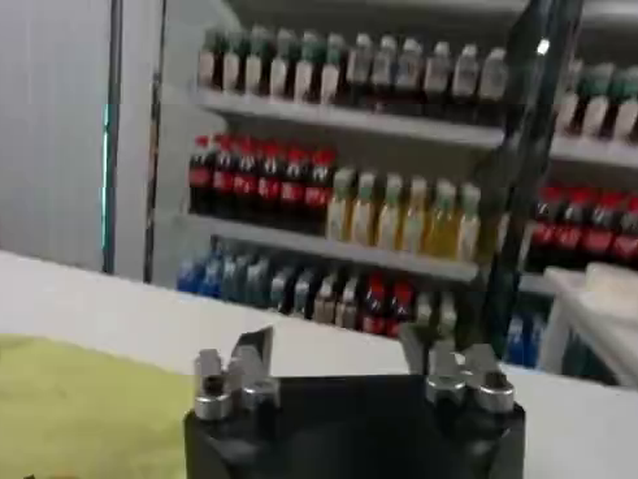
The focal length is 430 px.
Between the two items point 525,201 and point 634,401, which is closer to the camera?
point 634,401

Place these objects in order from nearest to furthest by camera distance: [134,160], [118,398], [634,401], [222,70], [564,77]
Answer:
[118,398], [634,401], [564,77], [222,70], [134,160]

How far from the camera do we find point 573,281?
0.87 meters

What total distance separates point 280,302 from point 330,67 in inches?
26.79

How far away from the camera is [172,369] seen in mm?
367

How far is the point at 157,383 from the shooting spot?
0.32 meters

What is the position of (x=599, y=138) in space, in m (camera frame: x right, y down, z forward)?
(0.726, -0.260, 1.090)

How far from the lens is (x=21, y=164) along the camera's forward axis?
2094 millimetres

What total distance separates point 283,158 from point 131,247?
112.1cm

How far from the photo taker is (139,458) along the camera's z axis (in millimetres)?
257

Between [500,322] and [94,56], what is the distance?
1959mm

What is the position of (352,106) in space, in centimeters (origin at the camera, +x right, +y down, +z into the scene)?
(9.4, -37.0, 120.3)

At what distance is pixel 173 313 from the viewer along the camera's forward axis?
0.48 meters

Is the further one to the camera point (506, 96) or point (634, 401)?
point (506, 96)

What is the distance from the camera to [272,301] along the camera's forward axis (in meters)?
1.29

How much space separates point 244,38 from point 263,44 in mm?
57

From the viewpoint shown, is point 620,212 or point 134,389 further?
point 620,212

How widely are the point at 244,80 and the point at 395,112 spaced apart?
44.5cm

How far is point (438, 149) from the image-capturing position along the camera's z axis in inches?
56.32

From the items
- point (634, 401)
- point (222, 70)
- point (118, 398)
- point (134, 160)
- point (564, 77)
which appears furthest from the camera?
point (134, 160)

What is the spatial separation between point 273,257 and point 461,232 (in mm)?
618

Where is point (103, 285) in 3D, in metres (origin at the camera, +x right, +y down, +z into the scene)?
(-0.263, 0.056, 0.527)

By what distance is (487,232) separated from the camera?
42.99 inches
